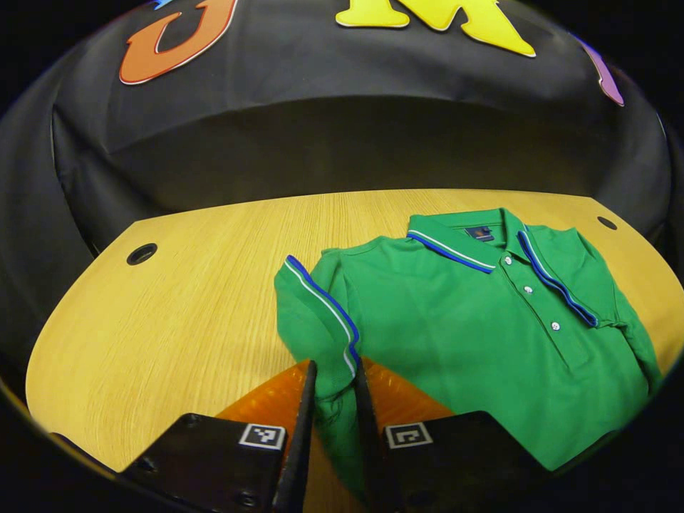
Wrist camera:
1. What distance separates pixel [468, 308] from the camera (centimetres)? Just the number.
15.6
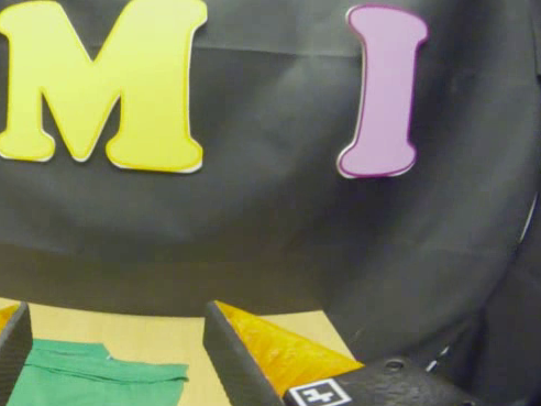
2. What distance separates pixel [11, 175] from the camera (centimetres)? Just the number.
46.1
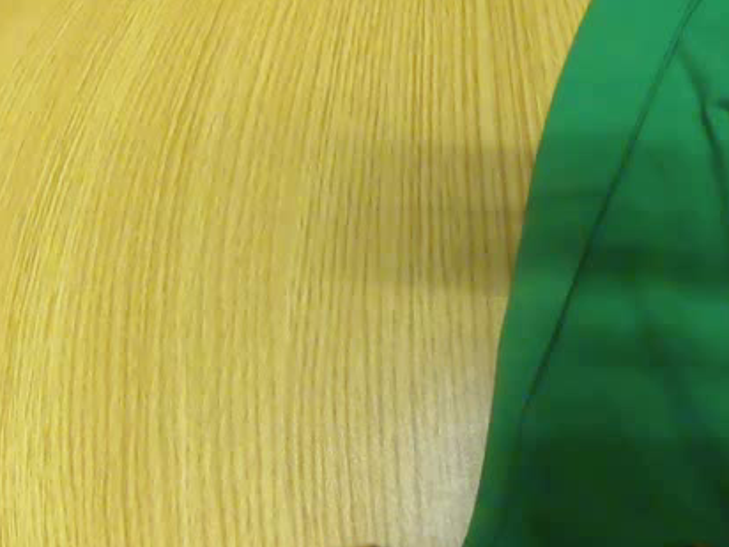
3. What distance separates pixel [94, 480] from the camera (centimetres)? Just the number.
16.5
